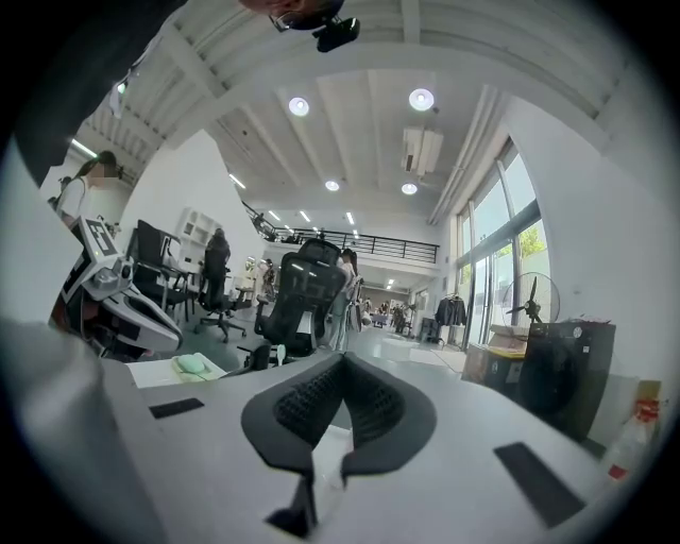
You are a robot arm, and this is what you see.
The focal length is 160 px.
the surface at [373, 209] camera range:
7069 mm
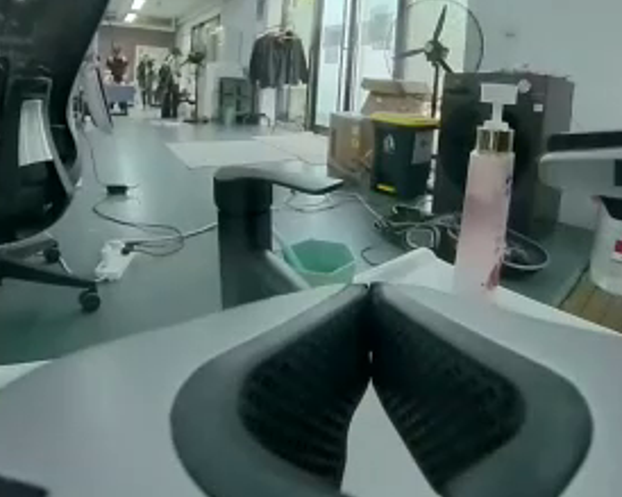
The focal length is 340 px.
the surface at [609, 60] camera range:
1430 mm
